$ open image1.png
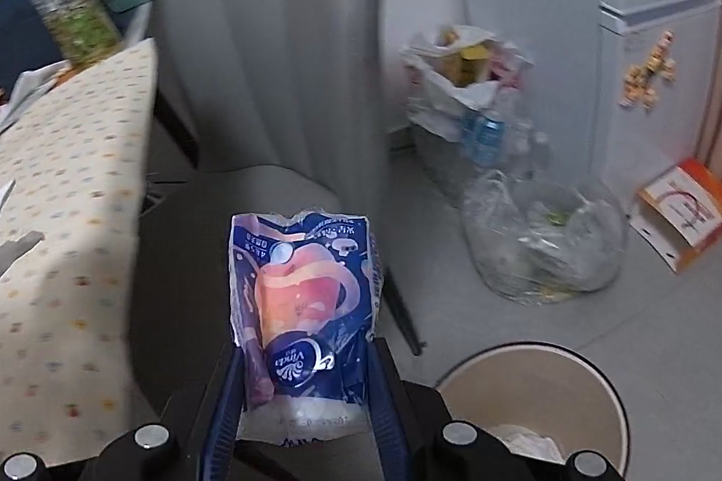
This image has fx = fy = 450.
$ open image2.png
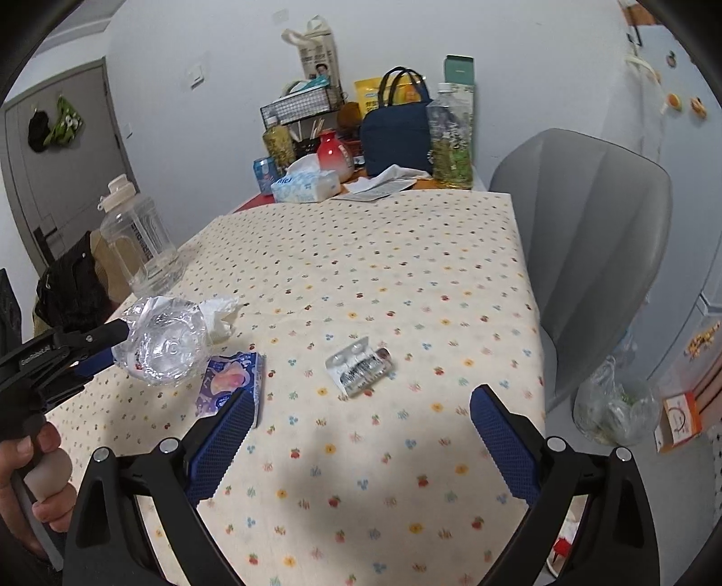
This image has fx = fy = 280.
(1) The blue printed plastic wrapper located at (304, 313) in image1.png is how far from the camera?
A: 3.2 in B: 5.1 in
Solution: B
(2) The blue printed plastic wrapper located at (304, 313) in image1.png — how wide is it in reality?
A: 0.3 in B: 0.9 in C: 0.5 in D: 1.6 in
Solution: D
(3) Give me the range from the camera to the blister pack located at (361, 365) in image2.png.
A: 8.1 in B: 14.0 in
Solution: A
